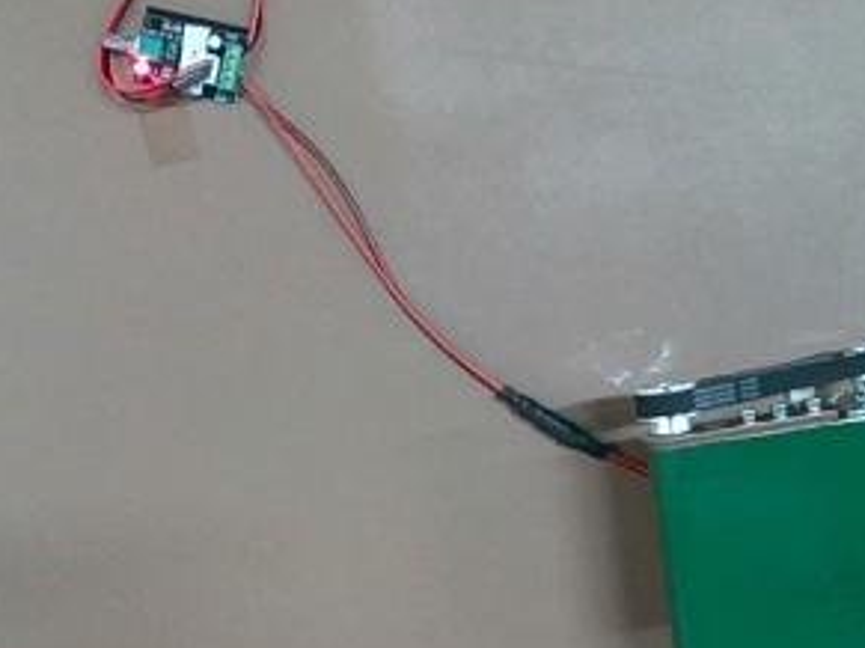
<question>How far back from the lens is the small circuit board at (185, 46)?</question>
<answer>53.0 centimeters</answer>
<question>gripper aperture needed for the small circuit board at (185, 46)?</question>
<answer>3.4 centimeters</answer>
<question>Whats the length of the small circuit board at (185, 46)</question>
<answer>4.8 centimeters</answer>
